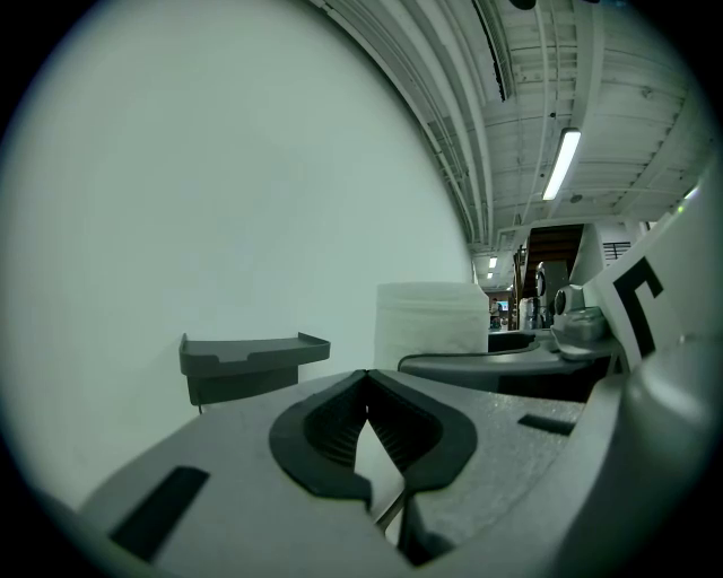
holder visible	Y
